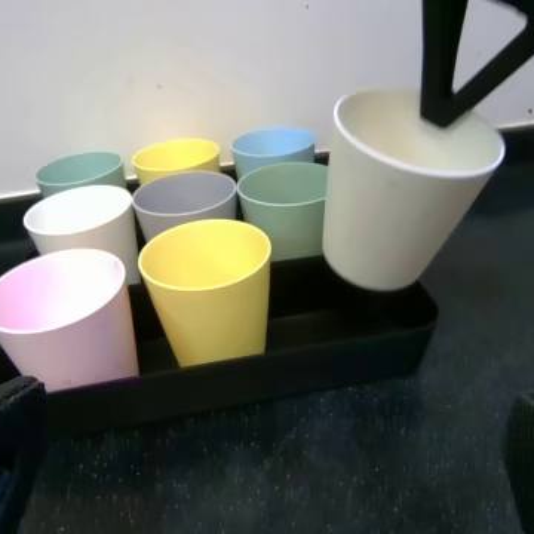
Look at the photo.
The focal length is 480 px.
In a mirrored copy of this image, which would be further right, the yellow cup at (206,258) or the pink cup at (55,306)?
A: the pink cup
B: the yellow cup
A: the pink cup
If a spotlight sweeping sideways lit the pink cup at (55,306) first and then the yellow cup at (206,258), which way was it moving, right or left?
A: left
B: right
B: right
